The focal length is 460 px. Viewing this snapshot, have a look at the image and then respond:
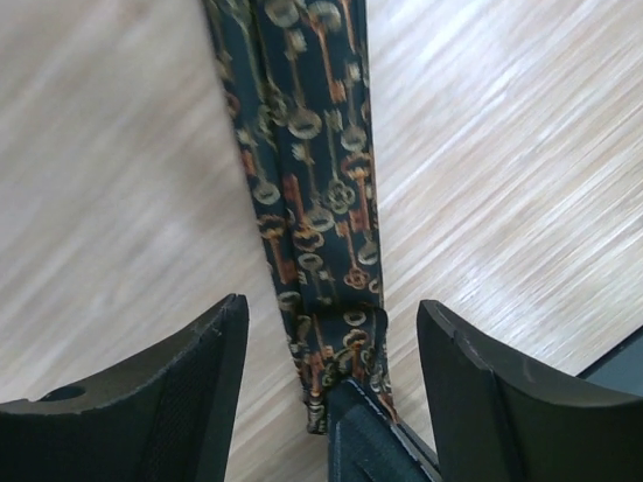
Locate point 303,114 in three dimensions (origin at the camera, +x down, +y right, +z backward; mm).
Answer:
(-42, -6, -153)

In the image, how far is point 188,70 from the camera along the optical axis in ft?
0.50

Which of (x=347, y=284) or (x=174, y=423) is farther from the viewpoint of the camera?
(x=347, y=284)

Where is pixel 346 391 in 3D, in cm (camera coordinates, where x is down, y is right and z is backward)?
(6.4, 1.1, -19.4)

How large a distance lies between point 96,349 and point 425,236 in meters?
0.14

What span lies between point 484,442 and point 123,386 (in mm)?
62

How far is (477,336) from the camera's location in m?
0.10

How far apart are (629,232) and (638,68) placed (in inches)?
3.09

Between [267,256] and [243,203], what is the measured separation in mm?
23

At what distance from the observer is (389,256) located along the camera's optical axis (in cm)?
19.7

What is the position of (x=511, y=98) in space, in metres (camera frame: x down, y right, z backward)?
(-0.056, 0.074, -0.176)

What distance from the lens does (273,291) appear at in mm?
194

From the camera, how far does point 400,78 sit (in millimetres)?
165

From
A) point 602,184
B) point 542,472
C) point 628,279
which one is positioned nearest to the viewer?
point 542,472

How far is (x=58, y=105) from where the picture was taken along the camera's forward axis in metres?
0.15

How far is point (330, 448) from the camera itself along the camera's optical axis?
7.60 inches

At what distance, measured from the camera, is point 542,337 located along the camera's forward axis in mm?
235

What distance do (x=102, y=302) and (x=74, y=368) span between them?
1.38 inches

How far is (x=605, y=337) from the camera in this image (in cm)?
24.4

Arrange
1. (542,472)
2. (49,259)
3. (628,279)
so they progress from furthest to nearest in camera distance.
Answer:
(628,279), (49,259), (542,472)

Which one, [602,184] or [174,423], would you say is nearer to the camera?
[174,423]

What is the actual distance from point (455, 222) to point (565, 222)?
56 millimetres

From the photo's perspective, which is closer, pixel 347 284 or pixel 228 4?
pixel 228 4
